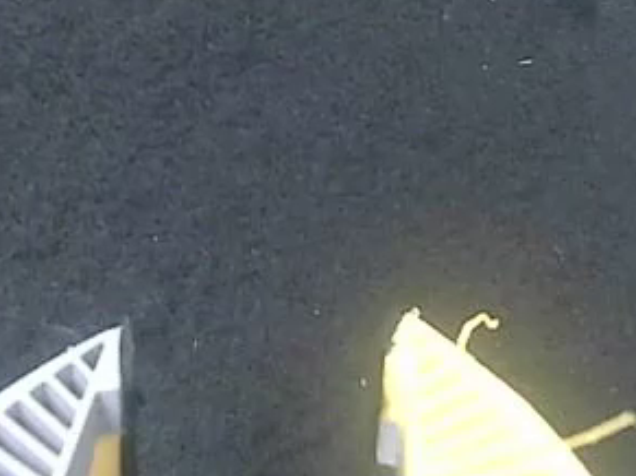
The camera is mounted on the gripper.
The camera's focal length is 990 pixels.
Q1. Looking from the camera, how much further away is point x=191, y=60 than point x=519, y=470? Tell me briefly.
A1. 139 mm behind.

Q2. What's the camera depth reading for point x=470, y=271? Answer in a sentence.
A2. It's about 230 mm away.

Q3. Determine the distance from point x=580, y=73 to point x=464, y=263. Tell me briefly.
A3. About 75 mm apart.

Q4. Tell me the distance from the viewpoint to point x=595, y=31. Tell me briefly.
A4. Maybe 282 mm.

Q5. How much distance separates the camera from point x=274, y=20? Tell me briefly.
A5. Approximately 255 mm.

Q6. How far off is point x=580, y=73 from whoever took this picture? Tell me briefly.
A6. 272 mm, roughly.

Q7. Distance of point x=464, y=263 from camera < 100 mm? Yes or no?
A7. no

